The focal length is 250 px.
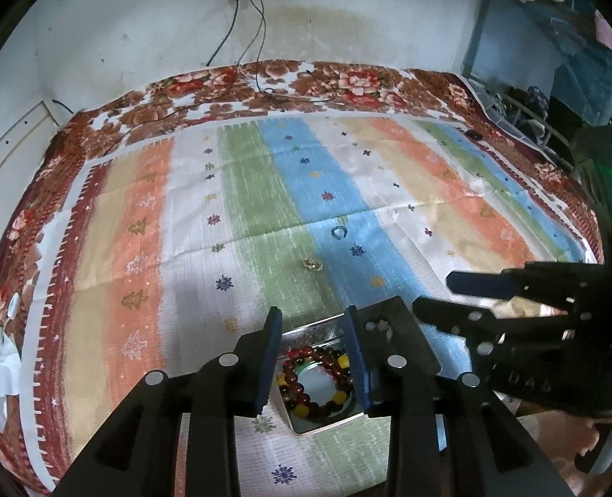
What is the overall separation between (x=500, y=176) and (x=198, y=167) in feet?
2.65

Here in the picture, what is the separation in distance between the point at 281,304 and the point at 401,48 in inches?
50.16

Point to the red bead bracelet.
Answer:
[308,353]

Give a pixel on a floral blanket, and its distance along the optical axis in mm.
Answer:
(349, 83), 792 mm

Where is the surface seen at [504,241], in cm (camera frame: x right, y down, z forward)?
(38.9, -1.6, 37.7)

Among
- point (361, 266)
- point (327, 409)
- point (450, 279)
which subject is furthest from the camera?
point (361, 266)

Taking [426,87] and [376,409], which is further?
[426,87]

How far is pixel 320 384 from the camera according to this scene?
0.764 feet

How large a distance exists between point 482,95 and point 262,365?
4.963ft

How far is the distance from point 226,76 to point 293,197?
0.74m

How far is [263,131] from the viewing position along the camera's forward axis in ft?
1.83

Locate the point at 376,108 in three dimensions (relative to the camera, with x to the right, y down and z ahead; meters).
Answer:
(0.240, -0.483, 0.739)

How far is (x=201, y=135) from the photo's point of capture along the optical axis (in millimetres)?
541

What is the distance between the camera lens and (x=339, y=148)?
1.730 feet

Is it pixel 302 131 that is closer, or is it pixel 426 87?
pixel 302 131

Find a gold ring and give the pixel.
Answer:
(313, 264)

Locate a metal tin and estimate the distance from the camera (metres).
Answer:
[308, 332], 0.224 metres

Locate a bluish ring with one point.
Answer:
[339, 232]

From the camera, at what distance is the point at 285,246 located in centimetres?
34.7

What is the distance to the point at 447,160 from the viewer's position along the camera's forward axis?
0.56m

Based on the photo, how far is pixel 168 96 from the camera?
0.68 meters

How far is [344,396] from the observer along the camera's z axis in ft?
0.69
